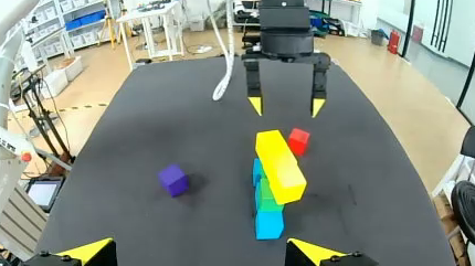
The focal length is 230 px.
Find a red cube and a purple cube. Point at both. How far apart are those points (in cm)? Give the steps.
Red cube: at (298, 138), depth ≈ 37.2 cm
Purple cube: at (171, 177), depth ≈ 33.2 cm
Offset across the image ≈ 21.3 cm
Depth offset = 37.2 − 33.2 = 4.0 cm
Total distance = √(offset across the image² + depth offset²) = √(21.3² + 4.0²) = 21.7 cm
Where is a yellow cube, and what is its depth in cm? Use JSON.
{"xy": [280, 163], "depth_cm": 25.3}
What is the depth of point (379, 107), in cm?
174.3
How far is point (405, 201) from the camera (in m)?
0.287
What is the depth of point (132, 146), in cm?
43.3
